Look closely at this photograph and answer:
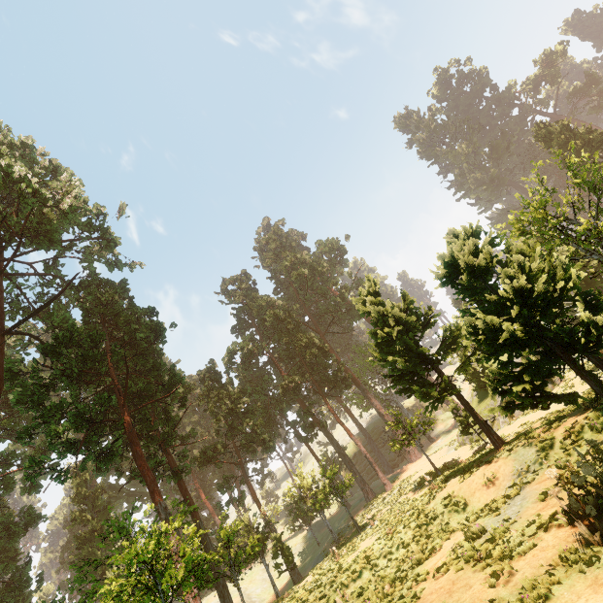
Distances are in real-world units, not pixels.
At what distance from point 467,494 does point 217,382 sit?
1263 inches

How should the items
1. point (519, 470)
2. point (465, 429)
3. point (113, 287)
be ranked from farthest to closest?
point (113, 287) > point (465, 429) > point (519, 470)

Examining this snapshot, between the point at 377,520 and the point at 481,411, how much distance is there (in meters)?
12.9

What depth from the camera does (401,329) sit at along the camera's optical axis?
54.1 ft

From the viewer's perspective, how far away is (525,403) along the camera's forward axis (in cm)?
598

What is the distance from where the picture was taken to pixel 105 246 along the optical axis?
30.2 meters

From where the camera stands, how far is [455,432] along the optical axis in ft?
120

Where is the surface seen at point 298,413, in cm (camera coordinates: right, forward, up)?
(-34, 3630, -1317)

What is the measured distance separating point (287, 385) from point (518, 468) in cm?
2785

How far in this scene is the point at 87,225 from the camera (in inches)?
1118

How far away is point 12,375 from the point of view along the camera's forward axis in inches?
944

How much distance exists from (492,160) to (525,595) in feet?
279

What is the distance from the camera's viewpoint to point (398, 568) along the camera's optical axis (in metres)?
11.2

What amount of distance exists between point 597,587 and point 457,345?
520 inches

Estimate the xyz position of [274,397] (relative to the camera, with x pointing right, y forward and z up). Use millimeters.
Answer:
(-3630, 41365, -12920)

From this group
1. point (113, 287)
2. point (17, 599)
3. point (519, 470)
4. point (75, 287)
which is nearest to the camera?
point (519, 470)

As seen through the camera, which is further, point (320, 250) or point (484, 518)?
point (320, 250)

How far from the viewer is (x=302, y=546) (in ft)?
129

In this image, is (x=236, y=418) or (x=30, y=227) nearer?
(x=30, y=227)

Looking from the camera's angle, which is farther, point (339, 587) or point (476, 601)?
point (339, 587)

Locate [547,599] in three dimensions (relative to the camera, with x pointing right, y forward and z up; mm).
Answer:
(4250, 5316, -5166)

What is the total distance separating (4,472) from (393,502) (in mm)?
41622

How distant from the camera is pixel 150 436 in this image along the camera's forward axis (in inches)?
1009
